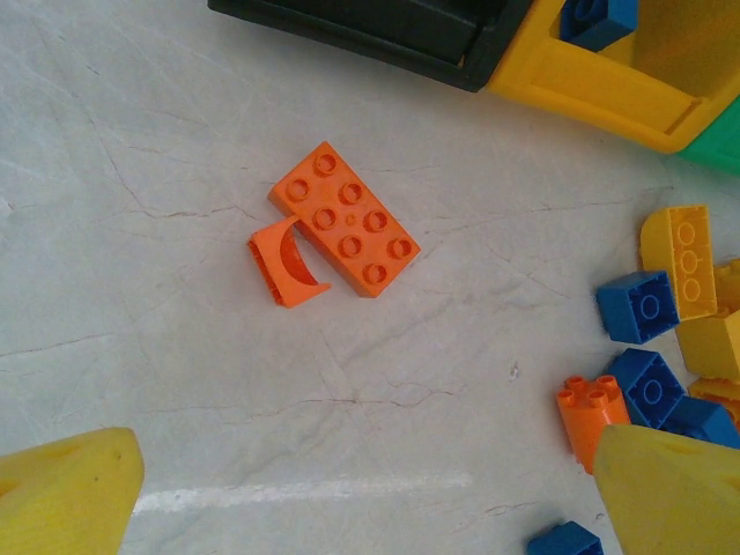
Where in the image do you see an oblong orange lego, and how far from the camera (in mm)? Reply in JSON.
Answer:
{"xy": [348, 221], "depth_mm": 191}

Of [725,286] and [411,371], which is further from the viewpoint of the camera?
[725,286]

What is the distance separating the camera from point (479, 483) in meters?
0.232

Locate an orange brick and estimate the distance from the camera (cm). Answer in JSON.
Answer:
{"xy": [592, 407], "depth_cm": 22.4}

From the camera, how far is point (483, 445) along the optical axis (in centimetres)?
23.4

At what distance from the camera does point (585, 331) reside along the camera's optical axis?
0.841ft

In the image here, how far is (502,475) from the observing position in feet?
0.778

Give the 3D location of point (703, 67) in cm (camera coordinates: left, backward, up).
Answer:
(-17.8, -23.5, 11.1)

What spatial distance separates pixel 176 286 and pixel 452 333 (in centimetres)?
13.2

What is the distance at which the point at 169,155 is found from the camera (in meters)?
0.188

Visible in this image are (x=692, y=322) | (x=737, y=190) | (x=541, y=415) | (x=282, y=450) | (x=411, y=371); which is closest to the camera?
(x=282, y=450)

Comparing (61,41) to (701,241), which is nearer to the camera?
(61,41)

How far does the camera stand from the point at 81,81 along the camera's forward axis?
17.9 cm

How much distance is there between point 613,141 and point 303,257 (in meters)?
0.198

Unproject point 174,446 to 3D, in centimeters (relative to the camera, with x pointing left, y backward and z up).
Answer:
(7.8, -18.7, -7.0)

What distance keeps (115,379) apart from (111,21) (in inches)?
5.71

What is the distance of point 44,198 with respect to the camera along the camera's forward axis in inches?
6.84

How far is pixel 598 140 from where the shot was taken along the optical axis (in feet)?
0.859

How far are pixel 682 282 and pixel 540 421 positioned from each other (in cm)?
11.3
